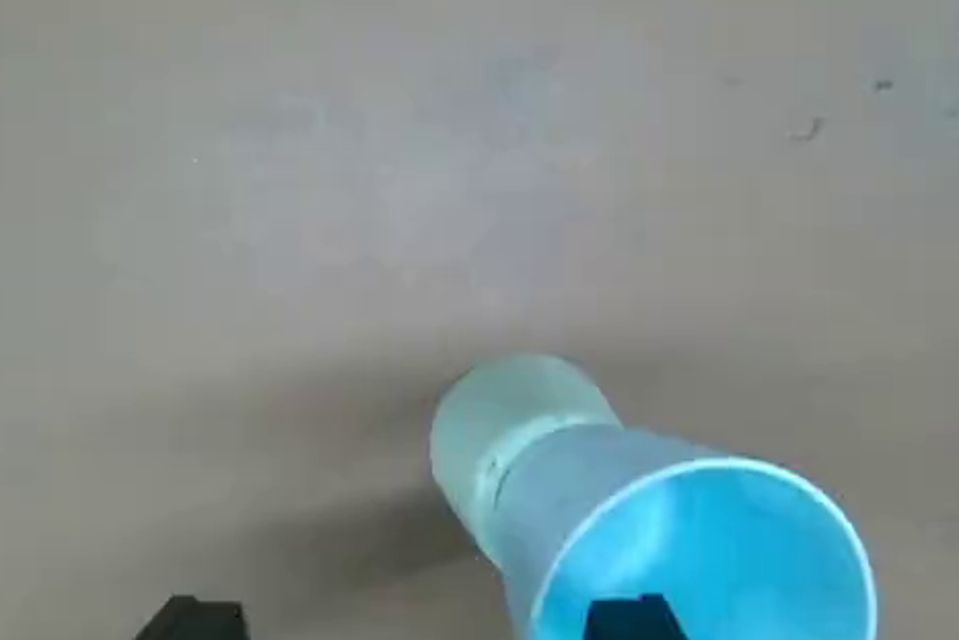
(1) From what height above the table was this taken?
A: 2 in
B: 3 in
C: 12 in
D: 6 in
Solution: C
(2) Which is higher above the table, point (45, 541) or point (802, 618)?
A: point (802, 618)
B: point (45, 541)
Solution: A
